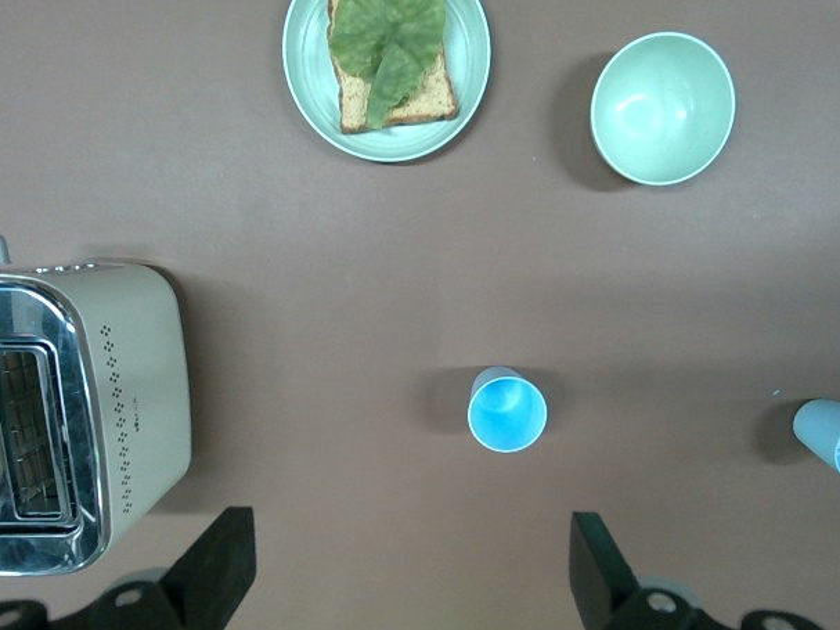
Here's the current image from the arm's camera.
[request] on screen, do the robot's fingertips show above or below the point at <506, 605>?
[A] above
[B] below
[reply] [A] above
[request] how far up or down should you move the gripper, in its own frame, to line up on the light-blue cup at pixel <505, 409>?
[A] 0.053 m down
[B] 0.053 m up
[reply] [A] 0.053 m down
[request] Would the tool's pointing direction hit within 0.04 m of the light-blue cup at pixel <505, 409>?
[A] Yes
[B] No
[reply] [B] No
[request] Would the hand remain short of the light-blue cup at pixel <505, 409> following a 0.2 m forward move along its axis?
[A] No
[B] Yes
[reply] [B] Yes
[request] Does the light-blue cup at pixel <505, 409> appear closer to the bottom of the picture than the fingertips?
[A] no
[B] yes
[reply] [A] no
